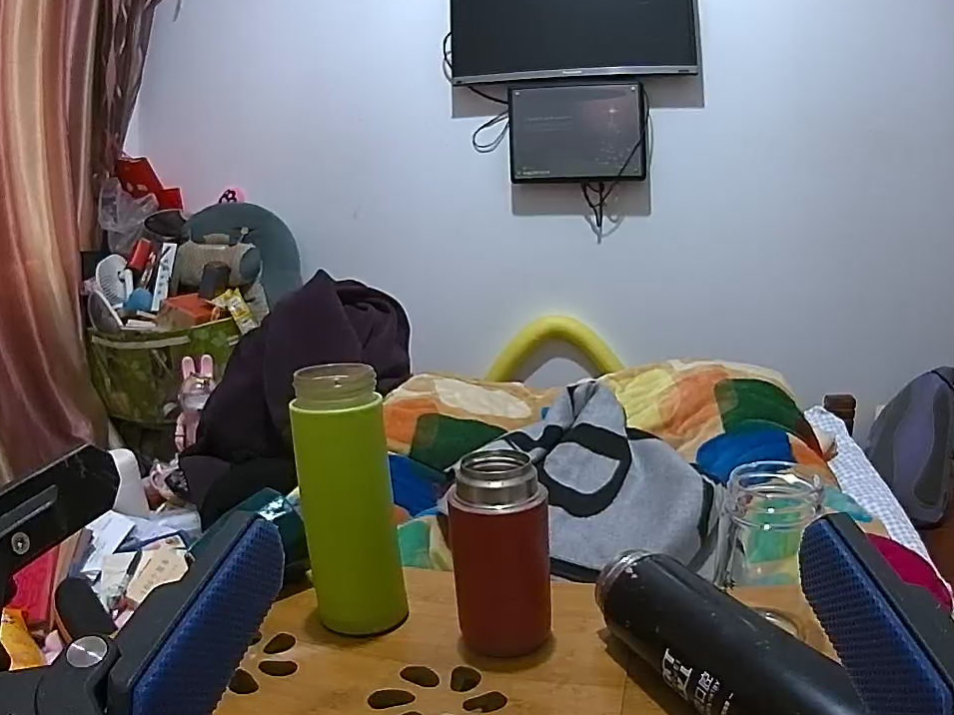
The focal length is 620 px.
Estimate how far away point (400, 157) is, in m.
1.878
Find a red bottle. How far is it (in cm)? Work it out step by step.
Location: (496, 529)
Edges: (451, 555), (548, 552)
Apparent size = √((548 - 451)² + (555 - 552)²) = 97 px
Physical size ≈ 5.8 cm
Depth = focal length × physical size / apparent size = 620 × 5.8 / 97 = 37.1 cm
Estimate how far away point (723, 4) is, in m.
1.598
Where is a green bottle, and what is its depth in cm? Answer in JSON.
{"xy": [341, 448], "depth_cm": 35.9}
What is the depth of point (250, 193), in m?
1.985
